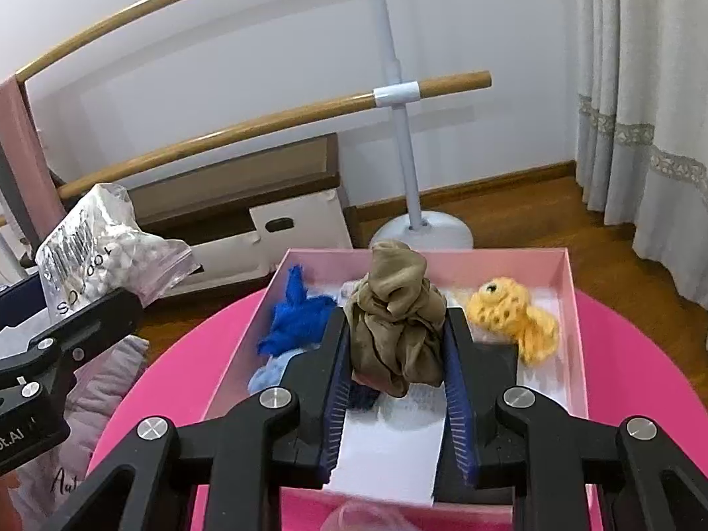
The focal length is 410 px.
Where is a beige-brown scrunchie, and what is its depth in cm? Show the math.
Pixel: (396, 328)
Edge pixels: (347, 316), (443, 321)
Apparent size = sqrt((443 - 347)^2 + (321 - 316)^2) = 96 px
True size ≈ 2.7 cm
Distance from the camera = focal length * true size / apparent size = 410 * 2.7 / 96 = 11.5 cm
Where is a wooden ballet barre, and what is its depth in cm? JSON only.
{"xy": [399, 90], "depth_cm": 115.9}
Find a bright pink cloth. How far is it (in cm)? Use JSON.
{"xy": [650, 388], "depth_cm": 28.2}
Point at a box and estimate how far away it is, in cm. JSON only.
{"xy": [570, 323], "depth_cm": 32.9}
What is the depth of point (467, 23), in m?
1.423
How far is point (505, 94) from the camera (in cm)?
161.8
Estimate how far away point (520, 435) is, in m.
0.071
